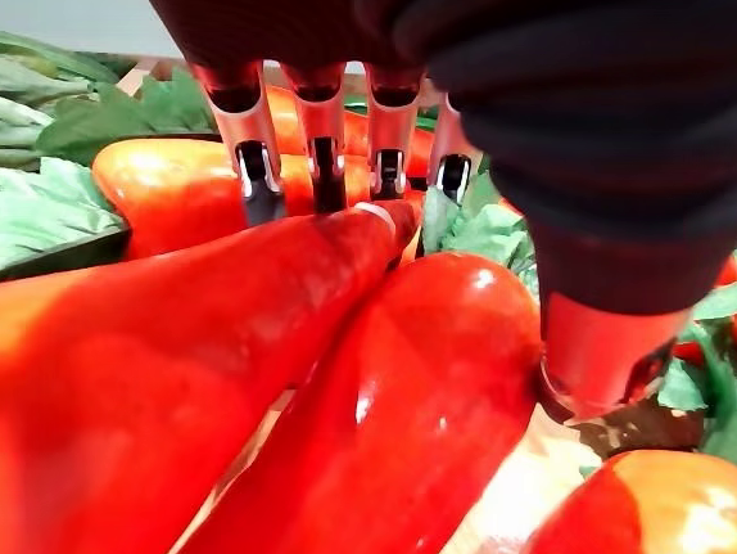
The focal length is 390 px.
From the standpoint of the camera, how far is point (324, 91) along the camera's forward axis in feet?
0.389

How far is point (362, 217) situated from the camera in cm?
10.7

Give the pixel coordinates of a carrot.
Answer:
[420,382]

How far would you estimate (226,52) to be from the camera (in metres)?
0.086

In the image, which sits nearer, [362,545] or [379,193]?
[362,545]

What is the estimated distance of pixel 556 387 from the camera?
3.14 inches

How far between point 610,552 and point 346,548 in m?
0.046

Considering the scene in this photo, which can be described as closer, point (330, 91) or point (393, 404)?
point (393, 404)

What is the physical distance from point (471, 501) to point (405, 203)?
3.70 inches

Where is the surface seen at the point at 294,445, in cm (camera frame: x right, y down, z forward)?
(-1.4, 3.2, 7.3)

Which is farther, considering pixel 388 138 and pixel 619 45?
pixel 388 138

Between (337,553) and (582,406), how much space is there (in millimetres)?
55

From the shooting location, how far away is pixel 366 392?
0.249 feet

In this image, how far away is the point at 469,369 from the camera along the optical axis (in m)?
0.080

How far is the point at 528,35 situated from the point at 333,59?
0.174 ft

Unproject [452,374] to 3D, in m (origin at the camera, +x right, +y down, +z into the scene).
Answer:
(0.017, 0.020, 0.079)

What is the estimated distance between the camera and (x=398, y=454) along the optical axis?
2.84 inches

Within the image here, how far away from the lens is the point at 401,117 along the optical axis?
5.01 inches
